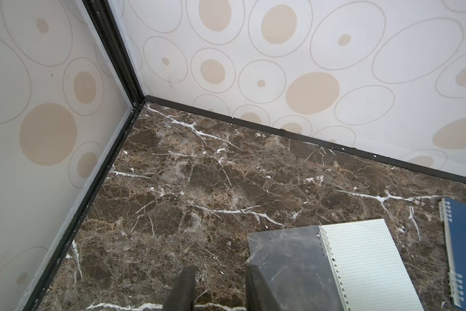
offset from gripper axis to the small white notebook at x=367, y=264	289 millimetres to the right and 237 millimetres down
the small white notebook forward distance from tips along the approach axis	190 millimetres
